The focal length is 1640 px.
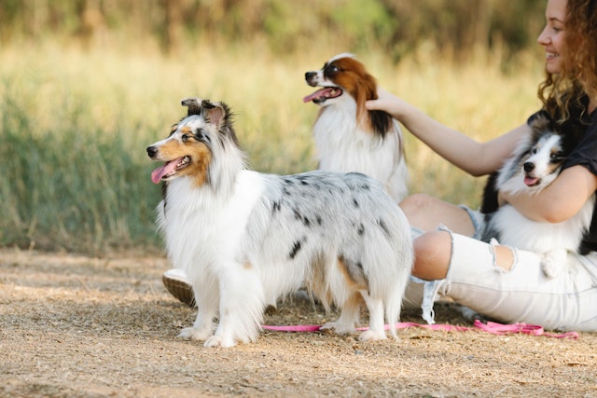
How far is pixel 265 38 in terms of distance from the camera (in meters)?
28.1

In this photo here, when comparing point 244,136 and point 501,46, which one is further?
point 501,46

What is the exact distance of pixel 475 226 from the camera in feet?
30.4

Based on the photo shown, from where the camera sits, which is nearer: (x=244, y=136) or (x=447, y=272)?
(x=447, y=272)

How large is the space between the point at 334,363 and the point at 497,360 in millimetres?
901

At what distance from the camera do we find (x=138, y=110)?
16109mm

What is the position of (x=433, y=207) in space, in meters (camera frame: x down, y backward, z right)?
(0.05, -9.14, 0.75)

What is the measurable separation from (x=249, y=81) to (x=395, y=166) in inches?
371

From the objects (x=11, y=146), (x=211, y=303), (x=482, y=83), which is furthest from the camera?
(x=482, y=83)

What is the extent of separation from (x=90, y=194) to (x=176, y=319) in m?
4.65

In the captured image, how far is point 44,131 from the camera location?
1365 centimetres

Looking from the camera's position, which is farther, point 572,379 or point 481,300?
point 481,300

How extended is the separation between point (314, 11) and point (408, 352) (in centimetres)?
2577

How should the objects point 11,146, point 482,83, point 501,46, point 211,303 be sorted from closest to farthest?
point 211,303 → point 11,146 → point 482,83 → point 501,46

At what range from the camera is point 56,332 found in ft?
23.6

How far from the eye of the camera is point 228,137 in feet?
22.4

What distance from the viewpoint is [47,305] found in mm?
8336

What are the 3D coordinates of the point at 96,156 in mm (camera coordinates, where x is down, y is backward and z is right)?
(-338, -12930, -1593)

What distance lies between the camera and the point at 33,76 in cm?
1432

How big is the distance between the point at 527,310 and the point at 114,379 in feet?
10.0

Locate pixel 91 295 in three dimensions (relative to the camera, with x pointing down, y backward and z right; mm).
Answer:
(531, -9062, -1142)

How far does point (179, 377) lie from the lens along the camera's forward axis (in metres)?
5.88

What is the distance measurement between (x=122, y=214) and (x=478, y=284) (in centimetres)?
507
